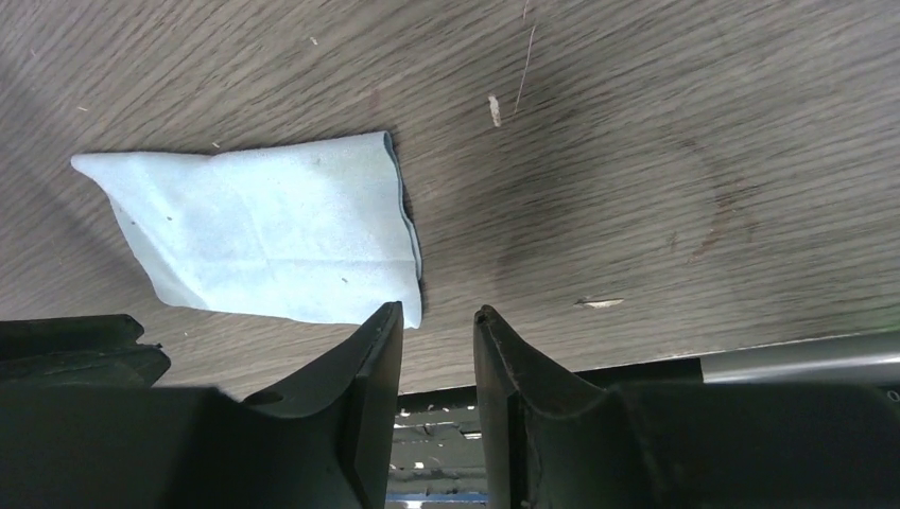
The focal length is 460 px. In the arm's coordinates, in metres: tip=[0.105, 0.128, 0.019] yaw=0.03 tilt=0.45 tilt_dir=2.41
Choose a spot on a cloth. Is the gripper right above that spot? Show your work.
Cloth: at (270, 232)
Going straight down, the gripper lands at: (449, 290)
Gap right in the picture ≈ -0.069 m
Gap up in the picture ≈ 0.013 m
Picture right, in the arm's axes = (cos(yaw), sin(yaw)) = (cos(0.03), sin(0.03)) = (1.000, 0.030)
Picture up, in the arm's axes = (-sin(yaw), cos(yaw)) = (-0.030, 1.000)
Move = gap right · picture right + gap up · picture up = -0.069 · (1.000, 0.030) + 0.013 · (-0.030, 1.000) = (-0.069, 0.011) m
New position = tip + move = (0.105, 0.128) + (-0.069, 0.011) = (0.036, 0.139) m
Length of the move = √((-0.069)² + 0.011²) = 0.070 m
Lined up (within 0.02 m)? 0.070 ≥ 0.02, so no
